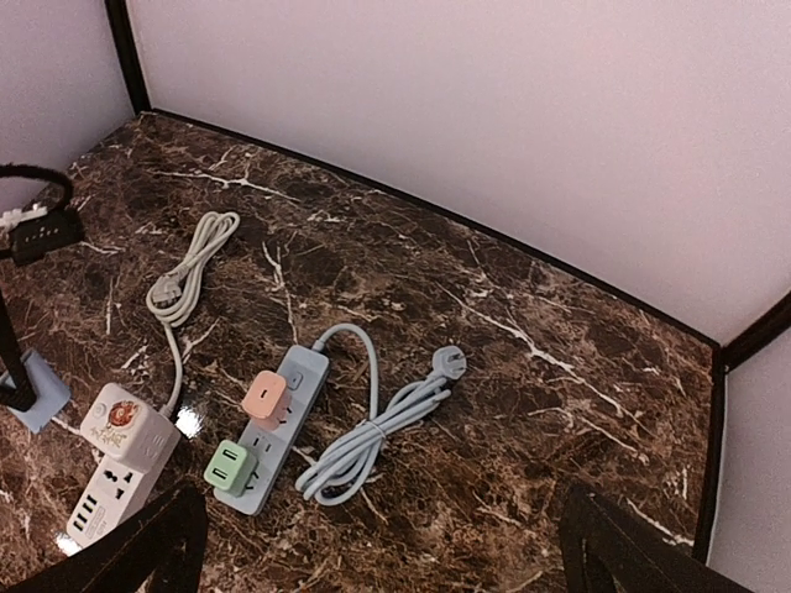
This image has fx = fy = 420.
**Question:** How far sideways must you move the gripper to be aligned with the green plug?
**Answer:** The sideways correction needed to align the end effector with the green plug is 4.8 in to the left.

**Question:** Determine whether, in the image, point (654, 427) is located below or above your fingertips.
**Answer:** In the image, point (654, 427) is above the fingertips.

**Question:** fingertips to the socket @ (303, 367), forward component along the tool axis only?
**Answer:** In the pointing direction, the distance still to close between the jaws and the socket @ (303, 367) is 10.9 in.

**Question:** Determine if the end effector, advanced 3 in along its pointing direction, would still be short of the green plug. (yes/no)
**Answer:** Yes

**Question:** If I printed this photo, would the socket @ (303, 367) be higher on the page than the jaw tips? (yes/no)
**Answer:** Yes.

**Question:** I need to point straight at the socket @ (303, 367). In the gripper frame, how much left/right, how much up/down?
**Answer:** To center the socket @ (303, 367) on the tool axis, the gripper moves 3.2 in to the left and 6.0 in down.

